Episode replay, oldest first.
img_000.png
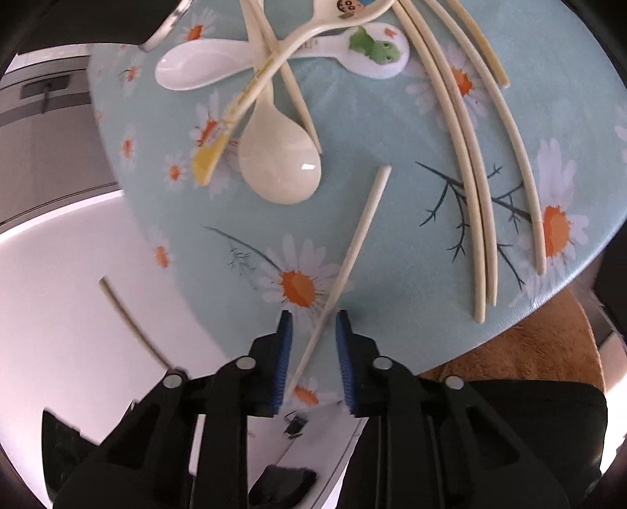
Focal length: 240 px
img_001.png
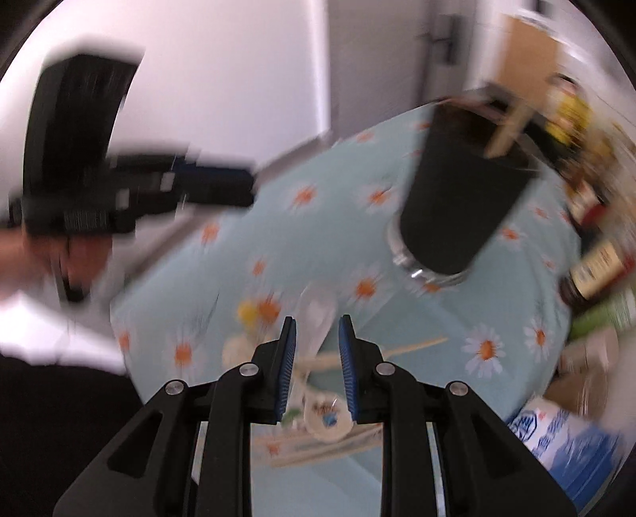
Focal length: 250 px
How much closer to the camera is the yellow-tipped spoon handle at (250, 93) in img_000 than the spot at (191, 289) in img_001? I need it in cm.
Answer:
16.7 cm
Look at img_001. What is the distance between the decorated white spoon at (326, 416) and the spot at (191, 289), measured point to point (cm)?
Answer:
20.0 cm
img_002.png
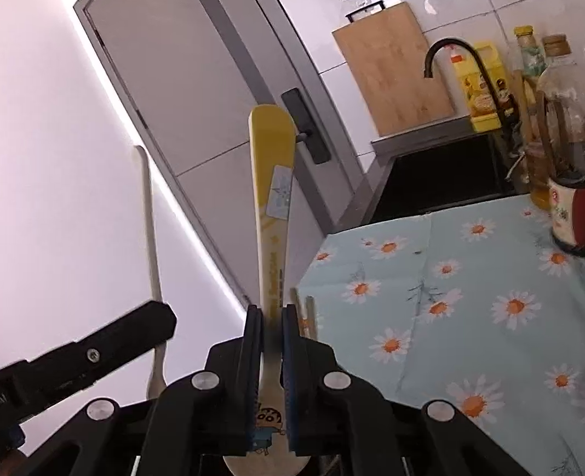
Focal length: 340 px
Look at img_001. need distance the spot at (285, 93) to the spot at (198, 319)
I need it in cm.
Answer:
156.0 cm
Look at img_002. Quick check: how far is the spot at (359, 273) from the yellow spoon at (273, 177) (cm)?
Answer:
44.5 cm
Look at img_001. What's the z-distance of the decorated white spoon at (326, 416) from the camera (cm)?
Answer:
18.8 cm
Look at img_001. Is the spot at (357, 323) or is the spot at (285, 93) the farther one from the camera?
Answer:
The spot at (285, 93)
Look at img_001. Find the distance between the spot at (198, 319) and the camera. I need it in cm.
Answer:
24.0 cm
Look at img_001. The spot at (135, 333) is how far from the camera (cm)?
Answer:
23.2 cm
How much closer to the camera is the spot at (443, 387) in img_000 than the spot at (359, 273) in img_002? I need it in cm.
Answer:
46.9 cm
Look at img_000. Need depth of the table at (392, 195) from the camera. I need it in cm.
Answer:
9.5 cm
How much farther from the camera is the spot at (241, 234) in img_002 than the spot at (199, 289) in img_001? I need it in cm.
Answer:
131.9 cm
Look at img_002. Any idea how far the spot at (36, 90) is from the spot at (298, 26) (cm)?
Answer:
115.6 cm
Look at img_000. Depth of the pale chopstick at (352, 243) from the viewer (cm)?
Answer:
11.0 cm
